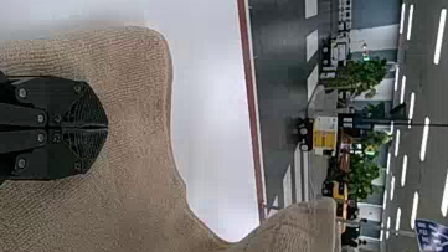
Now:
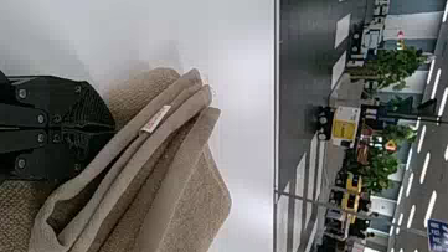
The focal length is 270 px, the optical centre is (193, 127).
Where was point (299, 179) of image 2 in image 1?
[287, 192]
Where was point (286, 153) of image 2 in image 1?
[270, 167]
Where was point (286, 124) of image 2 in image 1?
[267, 138]
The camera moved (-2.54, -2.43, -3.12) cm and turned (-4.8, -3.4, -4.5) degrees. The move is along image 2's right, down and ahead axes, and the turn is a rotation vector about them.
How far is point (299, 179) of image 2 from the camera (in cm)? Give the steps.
Match in image 1: (287, 192)
Lens distortion: small
Without the rotation = (287, 192) rotated by (4.8, 3.4, 4.5) degrees = (299, 177)
Parallax in y = 177 − 179 = -2 px, too small to triangulate
Depth by eye ≈ 389.7 cm
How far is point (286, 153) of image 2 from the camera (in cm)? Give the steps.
Match in image 1: (270, 167)
Lens distortion: small
Without the rotation = (270, 167) rotated by (4.8, 3.4, 4.5) degrees = (284, 151)
Parallax in x = 284 − 286 = -2 px, too small to triangulate
Depth by eye ≈ 321.4 cm
